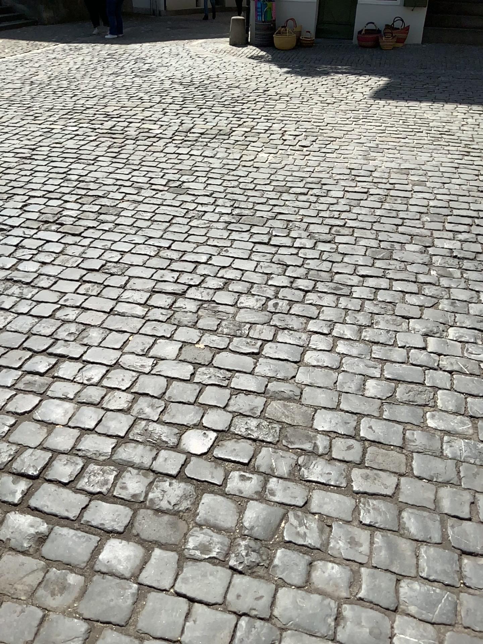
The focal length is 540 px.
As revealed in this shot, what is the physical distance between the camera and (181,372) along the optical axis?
2.37 meters

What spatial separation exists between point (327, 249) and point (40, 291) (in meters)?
1.71

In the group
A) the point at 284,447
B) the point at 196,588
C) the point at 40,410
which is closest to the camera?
the point at 196,588

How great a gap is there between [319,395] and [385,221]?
1.85 metres

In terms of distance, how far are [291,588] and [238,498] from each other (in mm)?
354

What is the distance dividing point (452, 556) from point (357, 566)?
1.00 feet

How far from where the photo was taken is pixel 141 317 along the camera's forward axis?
8.87 feet

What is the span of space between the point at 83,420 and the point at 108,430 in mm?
121

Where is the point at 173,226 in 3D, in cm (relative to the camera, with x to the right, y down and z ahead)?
(-46, -63, 359)

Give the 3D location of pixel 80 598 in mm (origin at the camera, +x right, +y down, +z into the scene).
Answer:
(-466, 802, 1541)

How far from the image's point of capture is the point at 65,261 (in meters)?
3.20

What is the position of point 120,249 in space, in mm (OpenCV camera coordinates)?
(-756, -442, 3324)

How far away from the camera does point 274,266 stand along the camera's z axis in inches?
124

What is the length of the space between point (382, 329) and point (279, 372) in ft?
2.00

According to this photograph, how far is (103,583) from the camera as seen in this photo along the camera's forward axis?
1577 millimetres

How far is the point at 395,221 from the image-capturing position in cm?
367

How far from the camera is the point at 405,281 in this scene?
3006 mm

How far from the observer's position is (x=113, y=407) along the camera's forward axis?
85.7 inches

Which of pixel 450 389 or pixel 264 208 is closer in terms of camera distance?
pixel 450 389

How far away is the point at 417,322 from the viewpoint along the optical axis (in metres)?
2.68

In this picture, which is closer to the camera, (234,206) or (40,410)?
(40,410)

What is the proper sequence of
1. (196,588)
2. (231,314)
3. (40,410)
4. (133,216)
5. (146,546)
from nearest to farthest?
(196,588), (146,546), (40,410), (231,314), (133,216)
